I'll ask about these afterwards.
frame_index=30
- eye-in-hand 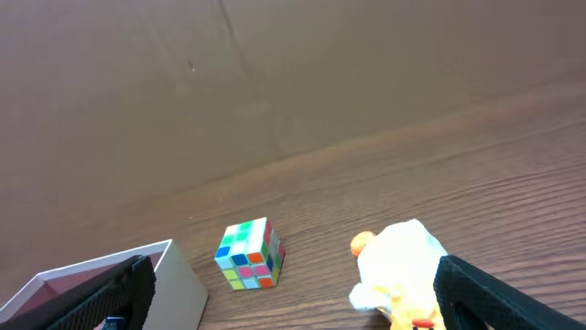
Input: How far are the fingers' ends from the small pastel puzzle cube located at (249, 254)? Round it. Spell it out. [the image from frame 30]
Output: twenty-four centimetres
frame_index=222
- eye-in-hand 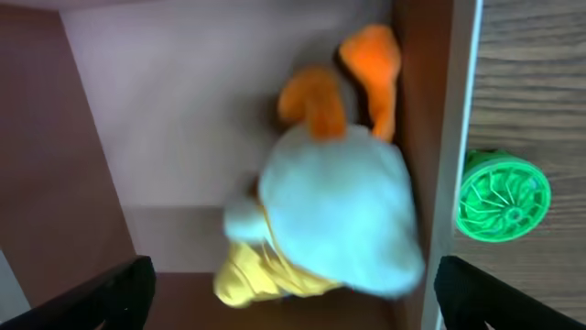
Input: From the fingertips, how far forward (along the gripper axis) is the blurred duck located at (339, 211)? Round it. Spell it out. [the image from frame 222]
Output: three centimetres
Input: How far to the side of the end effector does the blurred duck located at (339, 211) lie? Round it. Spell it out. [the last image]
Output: right: two centimetres
